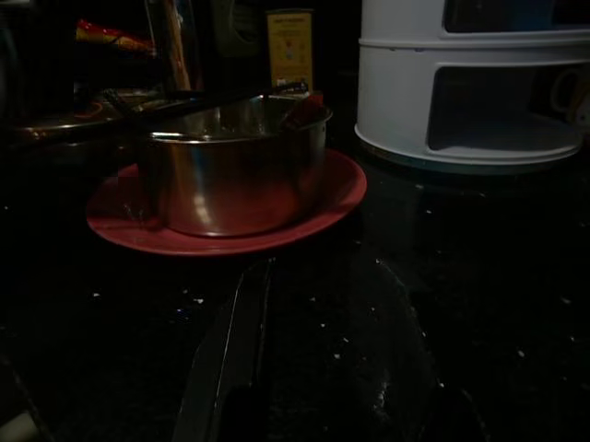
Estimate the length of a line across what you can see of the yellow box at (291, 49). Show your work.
Physical size ≈ 6.8 cm
Endpoints: (268, 49), (311, 50)
Size in the image = √((311 − 268)² + (50 − 49)²) = 43 px
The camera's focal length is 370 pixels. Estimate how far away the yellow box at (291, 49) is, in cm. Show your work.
Distance from the camera = focal length × physical size ÷ size in the image = 370 × 6.8 ÷ 43 = 58.5 cm
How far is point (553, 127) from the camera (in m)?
0.404
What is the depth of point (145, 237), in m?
0.240
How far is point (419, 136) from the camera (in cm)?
35.5
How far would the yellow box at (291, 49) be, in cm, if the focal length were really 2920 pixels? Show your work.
Distance from the camera = focal length × physical size ÷ size in the image = 2920 × 6.8 ÷ 43 = 461.8 cm
